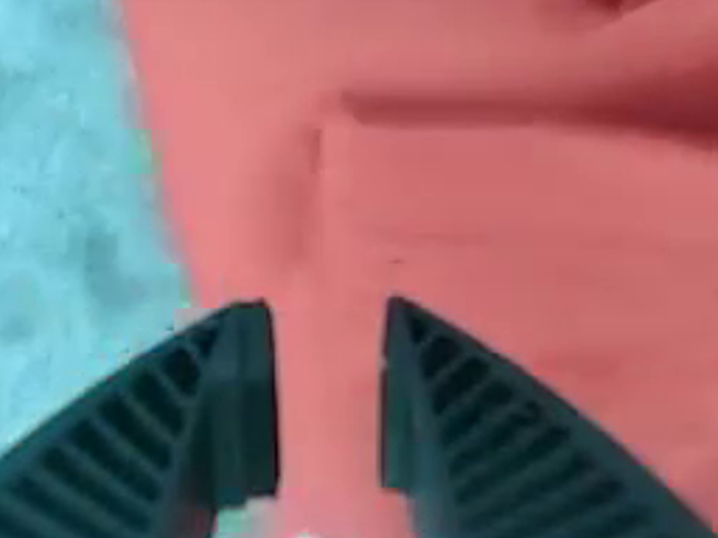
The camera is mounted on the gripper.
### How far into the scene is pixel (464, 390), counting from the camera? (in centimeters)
The depth is 12.2 centimeters.

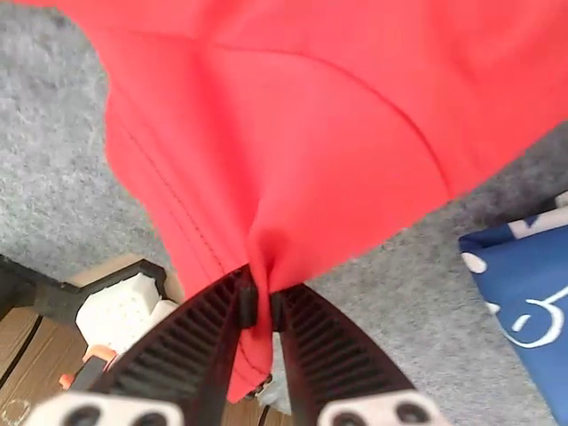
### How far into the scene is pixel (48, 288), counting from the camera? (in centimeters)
The depth is 25.5 centimeters.

